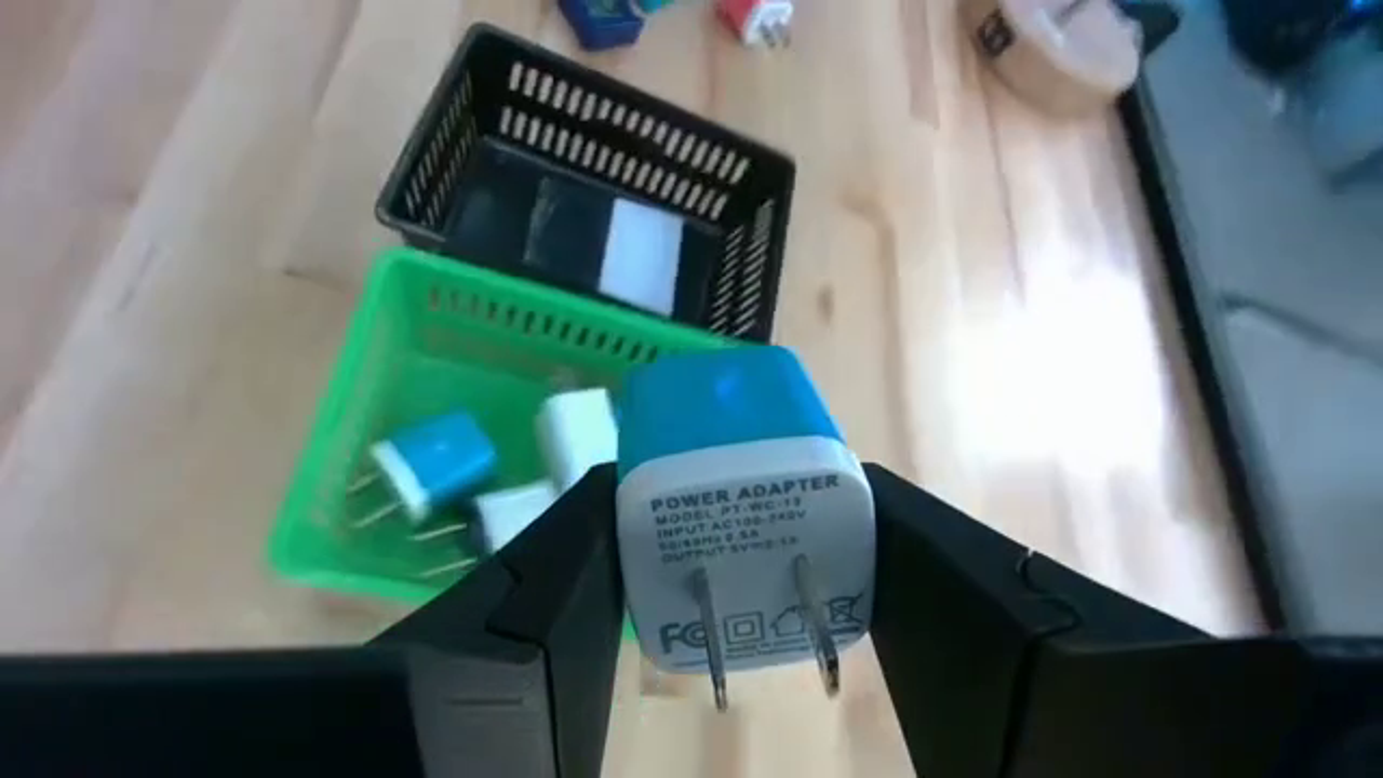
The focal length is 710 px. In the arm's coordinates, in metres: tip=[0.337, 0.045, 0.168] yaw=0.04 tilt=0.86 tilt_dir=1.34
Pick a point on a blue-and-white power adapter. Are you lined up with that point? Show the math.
Blue-and-white power adapter: at (735, 467)
Going straight down, the gripper lands at: (756, 503)
Offset right in the image ~ -0.012 m
Offset up in the image ~ -0.004 m
Image right, in the arm's axes = (cos(yaw), sin(yaw)) = (cos(0.04), sin(0.04)) = (0.999, 0.040)
Image up, in the arm's axes = (-sin(yaw), cos(yaw)) = (-0.040, 0.999)
Move = offset right * image right + offset up * image up = -0.012 * (0.999, 0.040) + (-0.004) * (-0.040, 0.999) = (-0.012, -0.004) m
Target = tip + move = (0.337, 0.045) + (-0.012, -0.004) = (0.325, 0.041) m
Length of the move = sqrt((-0.012)**2 + (-0.004)**2) = 0.013 m
Lined up (within 0.02 m)? 0.013 < 0.02, so yes
